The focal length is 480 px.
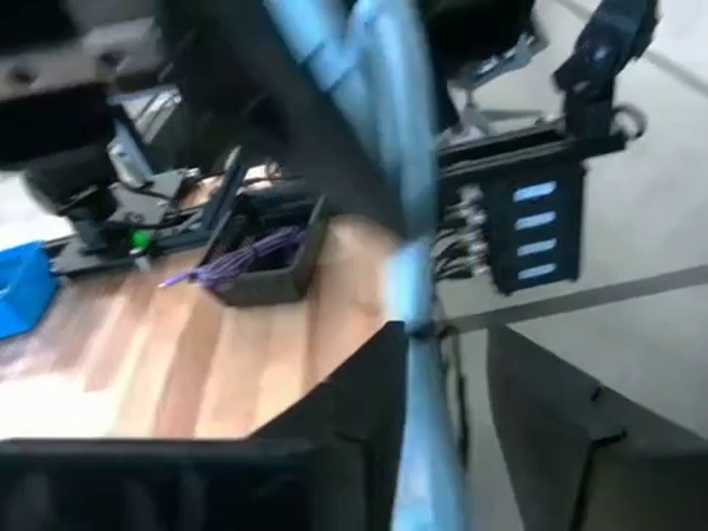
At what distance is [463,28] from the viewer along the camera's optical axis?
0.595 ft

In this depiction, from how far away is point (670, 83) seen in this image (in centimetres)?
254.1

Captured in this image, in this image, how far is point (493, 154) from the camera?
59.2 centimetres

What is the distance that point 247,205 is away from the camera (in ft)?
1.888

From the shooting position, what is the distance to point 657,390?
1.202 meters

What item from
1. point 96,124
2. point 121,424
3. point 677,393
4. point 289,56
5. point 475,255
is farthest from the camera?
point 677,393

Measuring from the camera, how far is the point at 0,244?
0.783 metres

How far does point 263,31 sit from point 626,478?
0.115m

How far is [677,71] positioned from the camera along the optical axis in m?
2.612

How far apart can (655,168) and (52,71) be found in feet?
7.655

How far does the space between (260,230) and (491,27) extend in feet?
1.437

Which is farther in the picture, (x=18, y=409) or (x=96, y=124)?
(x=18, y=409)

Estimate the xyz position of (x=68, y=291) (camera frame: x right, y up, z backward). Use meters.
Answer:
(-0.352, -0.032, -0.628)

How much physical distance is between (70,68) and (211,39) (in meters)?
0.041

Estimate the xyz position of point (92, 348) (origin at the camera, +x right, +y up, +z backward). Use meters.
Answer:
(-0.271, -0.087, -0.524)

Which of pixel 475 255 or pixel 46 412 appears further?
pixel 475 255

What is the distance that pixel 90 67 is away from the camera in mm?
135

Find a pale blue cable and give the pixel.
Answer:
(410, 280)
